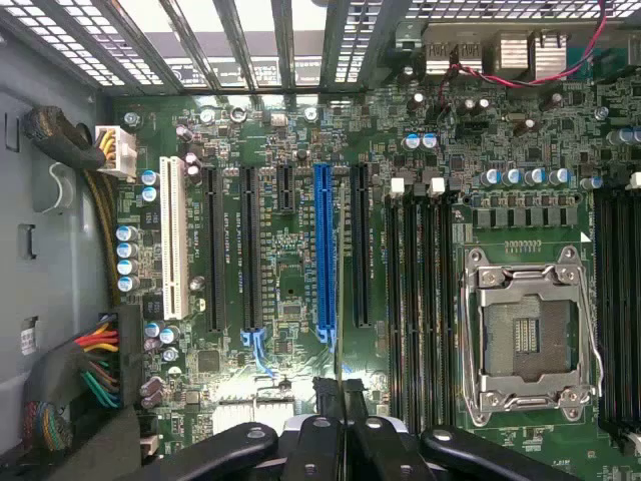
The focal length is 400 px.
What's the straight distance from pixel (89, 363) over to pixel (181, 461) (inches)? Just the number. Answer: 6.0
Is pixel (181, 461) or pixel (157, 119) the nearer one? Answer: pixel (181, 461)
Estimate the real-world distance between pixel (157, 119) and pixel (430, 149). Use inches. Just the number. Answer: 6.2
Please determine how far apart pixel (281, 182) and pixel (404, 400) are. Use inches. Just the number. Answer: 5.6
Guess how far pixel (404, 400) is from the lens. Use inches. Just the number. Answer: 8.9
How far away does pixel (281, 182) sit from the point where this was shot (inches)? Just the number. Answer: 8.8
Give me the range from the camera to pixel (89, 363). Use inches. Just the number. Answer: 8.0
